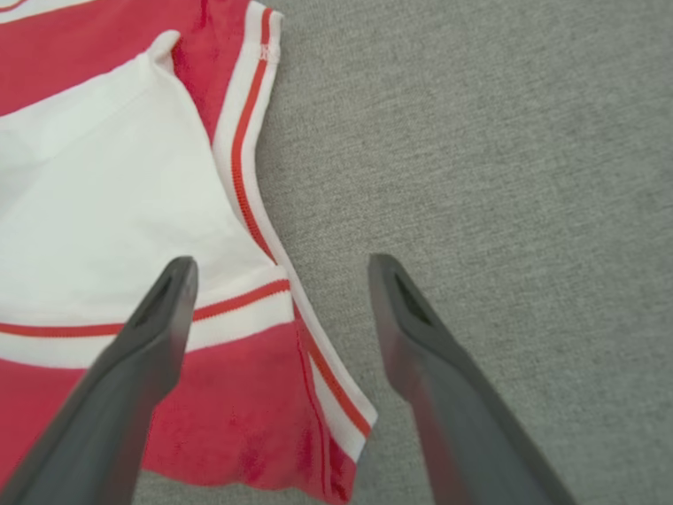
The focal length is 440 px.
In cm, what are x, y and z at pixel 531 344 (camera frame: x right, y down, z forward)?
(5.6, 2.7, 14.0)

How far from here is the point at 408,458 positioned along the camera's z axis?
0.443ft

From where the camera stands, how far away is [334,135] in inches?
6.29

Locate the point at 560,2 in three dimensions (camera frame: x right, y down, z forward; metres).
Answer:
(0.081, -0.091, 0.167)

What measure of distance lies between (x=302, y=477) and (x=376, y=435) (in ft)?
0.083

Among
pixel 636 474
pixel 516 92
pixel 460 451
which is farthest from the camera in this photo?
pixel 516 92

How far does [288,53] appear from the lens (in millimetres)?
172

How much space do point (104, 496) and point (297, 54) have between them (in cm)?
16.1

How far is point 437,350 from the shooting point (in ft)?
0.275

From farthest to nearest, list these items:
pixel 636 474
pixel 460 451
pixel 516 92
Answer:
pixel 516 92 > pixel 636 474 > pixel 460 451

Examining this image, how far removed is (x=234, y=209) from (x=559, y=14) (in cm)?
13.6

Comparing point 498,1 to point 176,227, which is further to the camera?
point 498,1

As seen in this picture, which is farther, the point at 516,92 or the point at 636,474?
the point at 516,92

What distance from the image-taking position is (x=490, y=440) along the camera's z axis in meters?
0.070

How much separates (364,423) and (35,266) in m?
0.126

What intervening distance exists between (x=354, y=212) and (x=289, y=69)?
0.066 metres

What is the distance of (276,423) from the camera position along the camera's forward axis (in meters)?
0.132

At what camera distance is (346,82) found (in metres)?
0.165

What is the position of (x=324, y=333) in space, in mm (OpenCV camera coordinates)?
(-4, 26, 143)

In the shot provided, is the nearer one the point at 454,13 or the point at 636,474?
the point at 636,474

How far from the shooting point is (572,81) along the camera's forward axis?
158 millimetres

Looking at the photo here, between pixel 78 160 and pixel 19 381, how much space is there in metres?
0.085

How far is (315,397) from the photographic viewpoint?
5.27 inches
